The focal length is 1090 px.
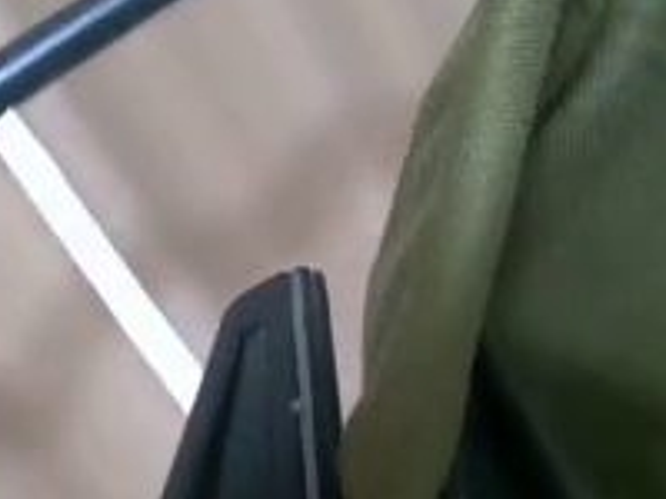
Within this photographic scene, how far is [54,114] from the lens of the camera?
682 millimetres

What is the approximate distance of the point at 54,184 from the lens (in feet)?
2.287

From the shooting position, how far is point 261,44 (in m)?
0.711

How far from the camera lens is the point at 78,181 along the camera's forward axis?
699 millimetres

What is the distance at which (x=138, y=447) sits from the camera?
0.790m
